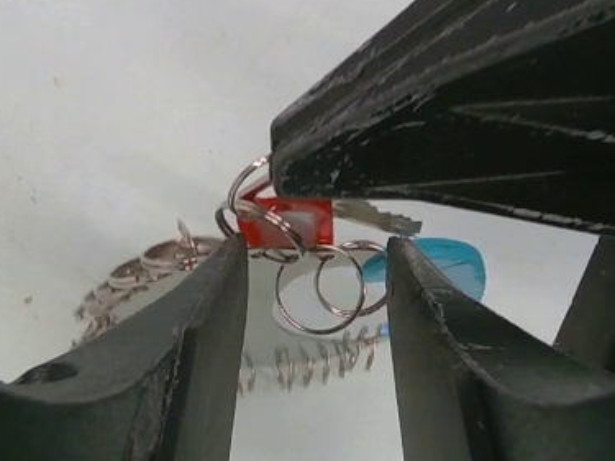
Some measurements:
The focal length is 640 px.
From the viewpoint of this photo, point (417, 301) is 4.4 inches away.
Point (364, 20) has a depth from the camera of 16.0 inches.
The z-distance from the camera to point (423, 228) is 14.1 inches.
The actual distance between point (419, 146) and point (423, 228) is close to 9.6 inches.
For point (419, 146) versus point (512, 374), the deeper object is point (419, 146).
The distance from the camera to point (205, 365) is 4.0 inches.
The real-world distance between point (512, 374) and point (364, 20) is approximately 14.4 inches.
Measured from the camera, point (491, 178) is 5.0 inches away.
